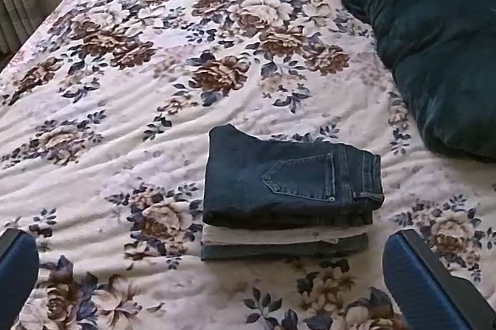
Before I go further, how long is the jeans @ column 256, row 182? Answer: Roughly 309 mm
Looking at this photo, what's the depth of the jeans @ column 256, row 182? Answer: Roughly 722 mm
